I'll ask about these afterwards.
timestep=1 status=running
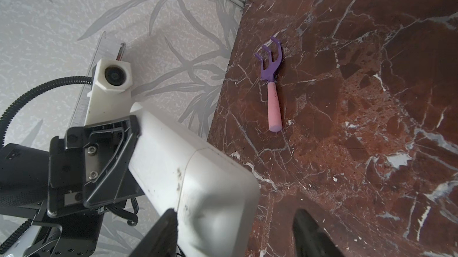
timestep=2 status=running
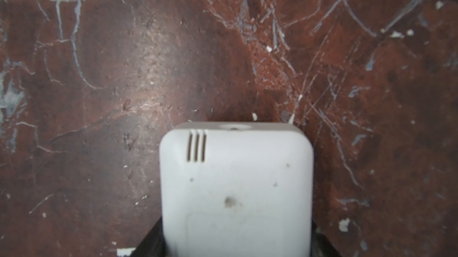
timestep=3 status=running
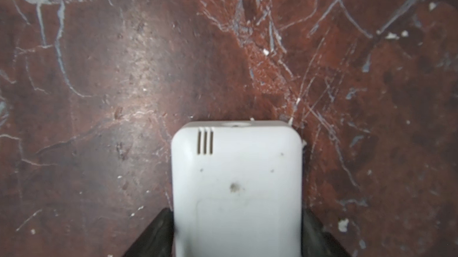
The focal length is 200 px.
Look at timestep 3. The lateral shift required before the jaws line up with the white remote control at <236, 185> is 0.2 centimeters right.
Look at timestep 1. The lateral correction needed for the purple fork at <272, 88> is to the right.
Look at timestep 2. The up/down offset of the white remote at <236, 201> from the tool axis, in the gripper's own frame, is 3.0 centimeters up.
